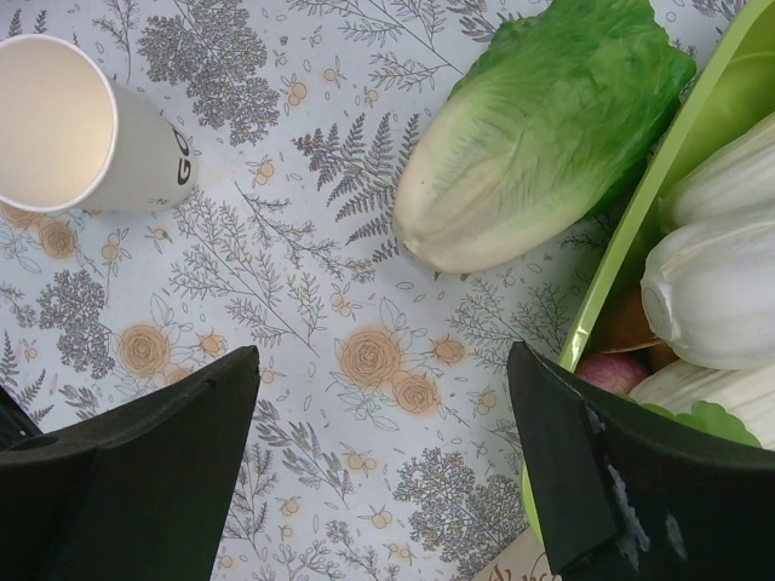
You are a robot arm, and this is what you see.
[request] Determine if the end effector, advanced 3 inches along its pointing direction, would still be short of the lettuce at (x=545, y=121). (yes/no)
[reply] yes
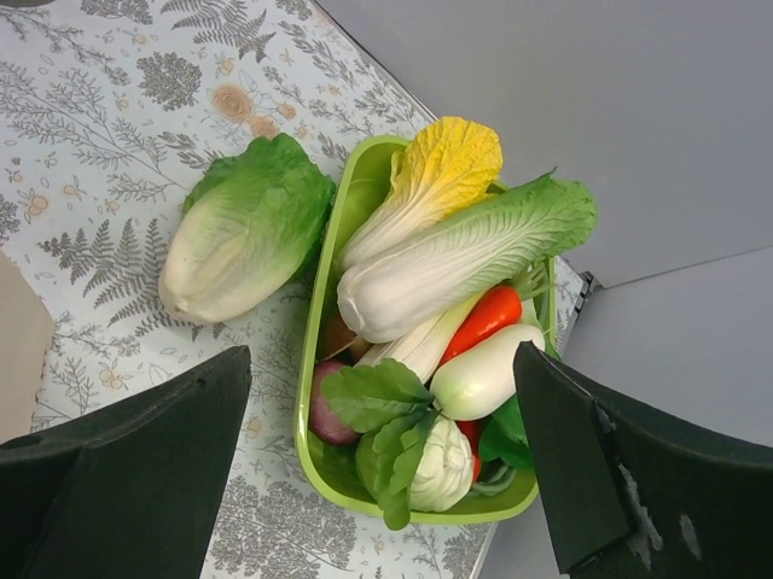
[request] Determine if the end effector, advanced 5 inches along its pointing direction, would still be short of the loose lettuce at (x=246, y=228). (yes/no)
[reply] yes
